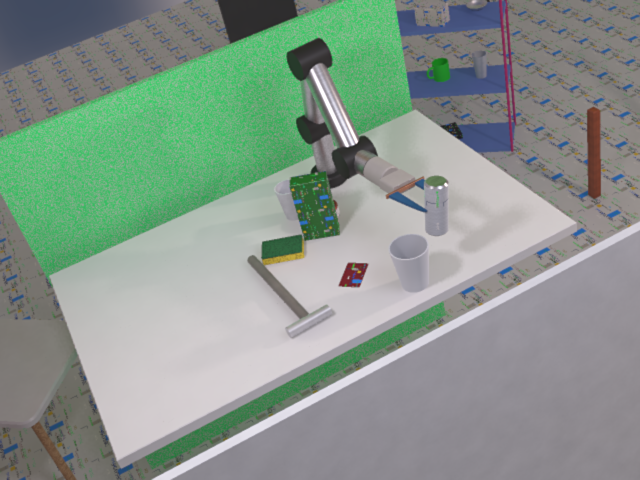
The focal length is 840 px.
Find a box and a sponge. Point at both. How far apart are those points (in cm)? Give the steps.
Box: at (314, 205), depth: about 208.7 cm
Sponge: at (282, 249), depth: about 210.7 cm
Offset across the image: about 13.6 cm
Depth offset = 210.7 - 208.7 = 2.0 cm
Distance = sqrt(offset across the image^2 + depth offset^2) = sqrt(13.6^2 + 2.0^2) = 13.7 cm
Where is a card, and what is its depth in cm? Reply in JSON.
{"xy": [353, 275], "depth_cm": 201.2}
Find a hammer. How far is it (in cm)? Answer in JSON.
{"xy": [290, 301], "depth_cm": 195.1}
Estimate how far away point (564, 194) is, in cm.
355.3
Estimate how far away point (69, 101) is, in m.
5.304
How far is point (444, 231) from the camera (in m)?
1.887
